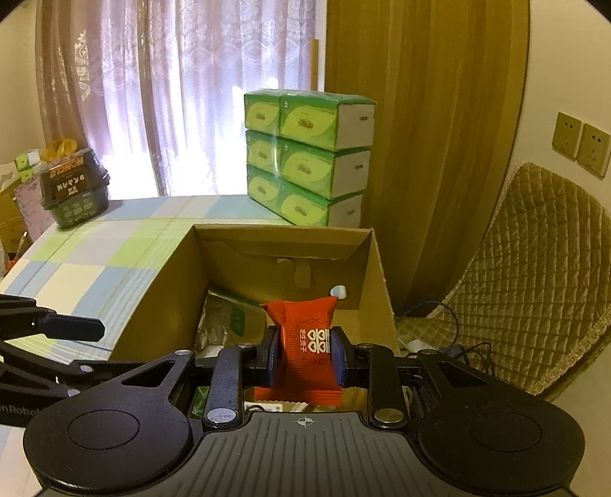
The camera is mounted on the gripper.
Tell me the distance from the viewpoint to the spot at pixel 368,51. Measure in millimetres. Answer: 449
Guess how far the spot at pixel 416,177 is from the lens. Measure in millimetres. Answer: 624
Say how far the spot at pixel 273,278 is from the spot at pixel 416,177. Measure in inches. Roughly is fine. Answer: 18
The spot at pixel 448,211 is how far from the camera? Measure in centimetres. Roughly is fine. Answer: 68
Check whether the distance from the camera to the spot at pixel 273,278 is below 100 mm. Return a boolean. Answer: False
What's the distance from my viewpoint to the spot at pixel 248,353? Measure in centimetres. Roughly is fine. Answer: 10
